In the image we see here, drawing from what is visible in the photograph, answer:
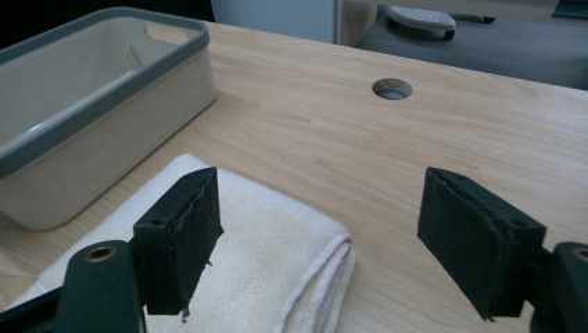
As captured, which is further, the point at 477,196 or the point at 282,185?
the point at 282,185

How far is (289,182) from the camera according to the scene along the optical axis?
0.934 ft

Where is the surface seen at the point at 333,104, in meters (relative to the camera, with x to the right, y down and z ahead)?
(0.048, -0.074, 0.364)

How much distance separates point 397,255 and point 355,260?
32 millimetres

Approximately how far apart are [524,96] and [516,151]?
0.341ft

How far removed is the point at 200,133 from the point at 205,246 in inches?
11.06

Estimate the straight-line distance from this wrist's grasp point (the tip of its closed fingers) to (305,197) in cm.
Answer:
16.0

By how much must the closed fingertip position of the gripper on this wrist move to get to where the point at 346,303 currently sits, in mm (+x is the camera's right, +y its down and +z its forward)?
(27, 88, 94)

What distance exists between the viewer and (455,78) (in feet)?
1.26

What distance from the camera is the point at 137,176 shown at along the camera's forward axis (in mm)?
304

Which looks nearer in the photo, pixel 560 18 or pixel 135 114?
pixel 135 114

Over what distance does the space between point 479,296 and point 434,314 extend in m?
0.15

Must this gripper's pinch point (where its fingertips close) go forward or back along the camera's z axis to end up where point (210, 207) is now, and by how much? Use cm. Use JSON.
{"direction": "back", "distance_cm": 2.6}

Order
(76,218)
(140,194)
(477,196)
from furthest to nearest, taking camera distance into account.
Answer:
(76,218) > (140,194) > (477,196)

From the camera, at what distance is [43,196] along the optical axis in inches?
9.49

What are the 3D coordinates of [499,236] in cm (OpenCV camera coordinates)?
(4.4, 1.5, 6.4)

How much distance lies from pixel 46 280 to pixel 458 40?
1921mm

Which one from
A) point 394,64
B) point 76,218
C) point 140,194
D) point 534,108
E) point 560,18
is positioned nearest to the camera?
point 140,194

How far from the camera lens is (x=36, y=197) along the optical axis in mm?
238

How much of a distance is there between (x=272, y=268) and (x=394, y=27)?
6.359ft

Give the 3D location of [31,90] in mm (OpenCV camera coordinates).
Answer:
(-312, -89, 356)

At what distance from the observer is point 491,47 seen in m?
1.54

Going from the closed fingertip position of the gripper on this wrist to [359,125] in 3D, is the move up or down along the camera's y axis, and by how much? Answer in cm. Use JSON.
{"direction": "up", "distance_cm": 5.1}

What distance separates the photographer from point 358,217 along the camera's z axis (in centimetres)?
25.3

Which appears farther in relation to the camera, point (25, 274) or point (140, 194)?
point (25, 274)

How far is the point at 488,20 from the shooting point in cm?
174.3

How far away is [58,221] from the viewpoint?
26.3 centimetres
